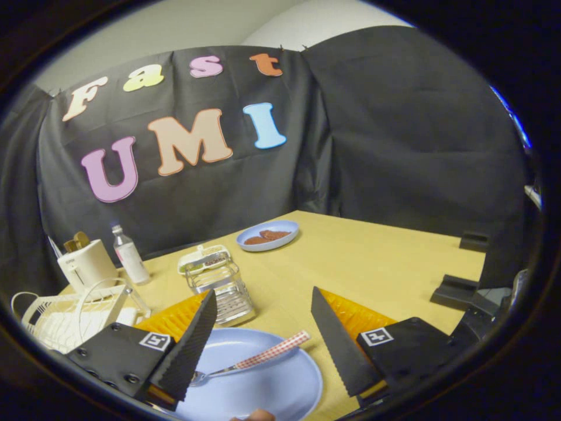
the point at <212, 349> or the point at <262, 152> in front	The point at <212, 349>
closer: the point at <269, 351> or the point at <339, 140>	The point at <269, 351>
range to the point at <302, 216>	83.2 cm
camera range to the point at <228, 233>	88.9 cm
